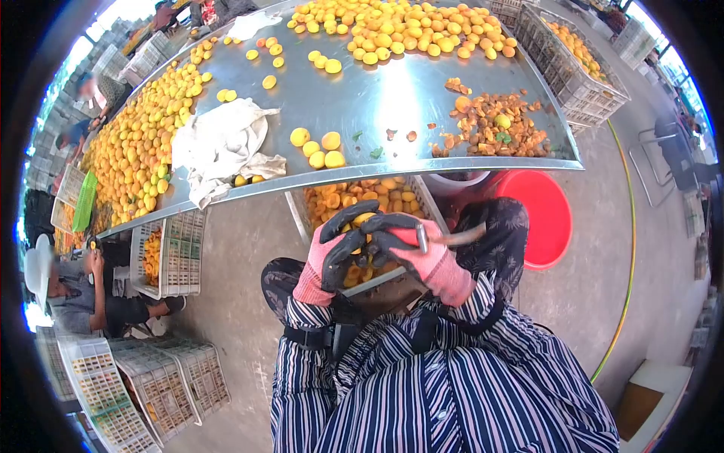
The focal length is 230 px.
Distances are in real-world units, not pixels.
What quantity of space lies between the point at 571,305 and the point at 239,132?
4.748 ft

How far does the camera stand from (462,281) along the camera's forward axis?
0.276m

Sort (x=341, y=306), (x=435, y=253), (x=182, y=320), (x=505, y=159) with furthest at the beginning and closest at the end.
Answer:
(x=182, y=320) → (x=341, y=306) → (x=505, y=159) → (x=435, y=253)

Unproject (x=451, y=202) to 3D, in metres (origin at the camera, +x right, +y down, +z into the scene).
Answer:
(0.284, -0.113, 0.792)

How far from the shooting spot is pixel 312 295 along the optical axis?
301mm

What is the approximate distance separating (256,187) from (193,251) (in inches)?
29.82

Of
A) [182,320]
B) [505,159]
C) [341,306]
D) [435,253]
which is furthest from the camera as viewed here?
[182,320]

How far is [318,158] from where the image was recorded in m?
0.465

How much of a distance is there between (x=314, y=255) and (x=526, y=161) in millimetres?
466

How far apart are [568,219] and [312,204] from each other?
87.4 cm

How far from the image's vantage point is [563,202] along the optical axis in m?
0.555

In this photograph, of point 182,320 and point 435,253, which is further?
point 182,320

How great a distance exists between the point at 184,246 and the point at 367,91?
98.5 centimetres

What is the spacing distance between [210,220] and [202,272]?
0.263 meters

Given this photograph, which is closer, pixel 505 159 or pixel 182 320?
pixel 505 159

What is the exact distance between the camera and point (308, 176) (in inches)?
17.07

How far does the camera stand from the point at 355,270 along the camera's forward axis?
625 mm

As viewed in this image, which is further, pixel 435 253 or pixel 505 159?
pixel 505 159

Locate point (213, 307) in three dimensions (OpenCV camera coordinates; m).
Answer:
(-0.754, 0.348, 0.878)

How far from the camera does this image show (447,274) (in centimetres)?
27.4

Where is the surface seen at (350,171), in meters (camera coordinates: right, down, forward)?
(-0.040, -0.118, 0.426)

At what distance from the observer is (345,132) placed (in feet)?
1.652

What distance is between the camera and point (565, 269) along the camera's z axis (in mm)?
797
